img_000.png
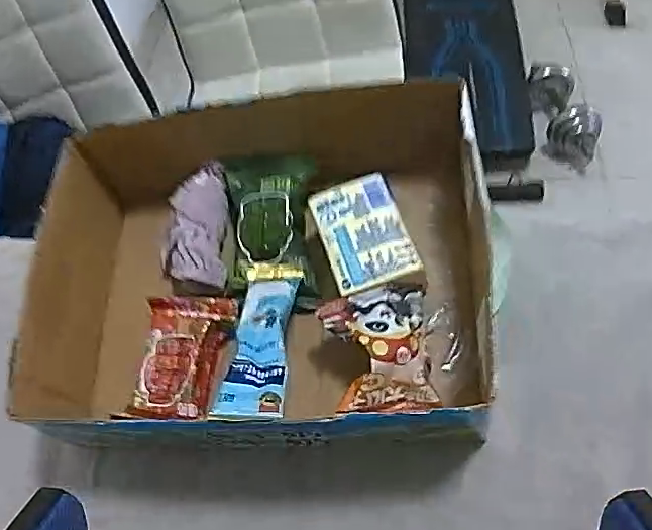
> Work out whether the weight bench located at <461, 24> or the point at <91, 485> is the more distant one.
The weight bench located at <461, 24>
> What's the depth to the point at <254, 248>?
About 47.3 cm
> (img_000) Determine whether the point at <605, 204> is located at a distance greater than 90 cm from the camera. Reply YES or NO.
YES
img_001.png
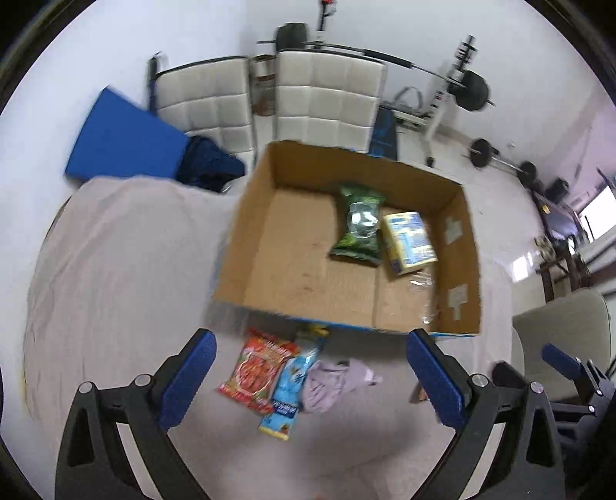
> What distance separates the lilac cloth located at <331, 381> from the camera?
About 30.1 cm
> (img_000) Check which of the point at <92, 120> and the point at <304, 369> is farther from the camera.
The point at <92, 120>
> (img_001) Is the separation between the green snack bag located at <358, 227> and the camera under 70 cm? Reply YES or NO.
YES
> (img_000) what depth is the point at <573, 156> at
About 132.4 cm
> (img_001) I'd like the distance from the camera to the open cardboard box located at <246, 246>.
About 32.2 cm
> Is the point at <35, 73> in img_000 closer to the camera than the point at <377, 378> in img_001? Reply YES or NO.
NO
